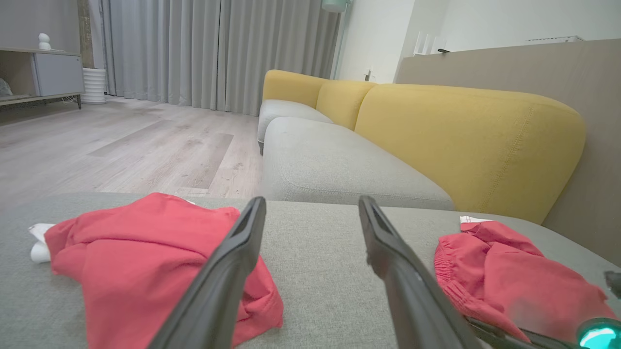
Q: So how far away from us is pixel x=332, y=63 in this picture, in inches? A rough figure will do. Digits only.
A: 132
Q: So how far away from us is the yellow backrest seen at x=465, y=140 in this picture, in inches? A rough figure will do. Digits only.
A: 30
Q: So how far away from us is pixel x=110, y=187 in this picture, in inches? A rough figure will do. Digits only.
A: 41
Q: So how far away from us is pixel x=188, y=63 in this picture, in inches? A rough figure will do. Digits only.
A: 119
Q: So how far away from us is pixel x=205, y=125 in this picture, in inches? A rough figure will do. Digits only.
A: 93
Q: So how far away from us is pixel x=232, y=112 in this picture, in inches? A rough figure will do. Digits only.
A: 132
